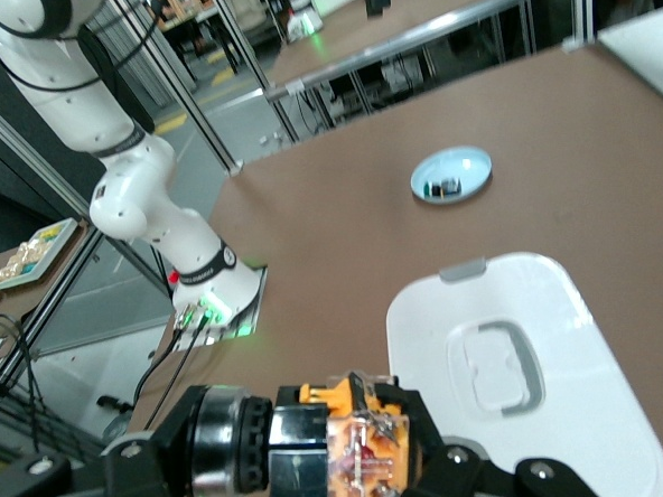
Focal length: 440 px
How far is pixel (634, 263) away from pixel (127, 163)?
A: 0.854 m
B: 0.446 m
Answer: A
Say the depth of the box near (524, 366).
A: 0.218 m
B: 0.474 m
Answer: B
Check which of pixel (108, 315) and the switch near (362, 448) is farther from the camera.
A: pixel (108, 315)
B: the switch near (362, 448)
Answer: A
How much further from the lens than pixel (127, 163) is pixel (97, 386)?
A: 1.260 m
B: 0.848 m
Answer: A
Check: pixel (634, 263) nearer than 0.39 m to camera?
A: Yes
B: No
Answer: B
Roughly how much farther back than pixel (227, 197) is pixel (90, 326)?
A: 0.681 m
B: 1.512 m
C: 1.015 m
D: 2.252 m
Answer: C
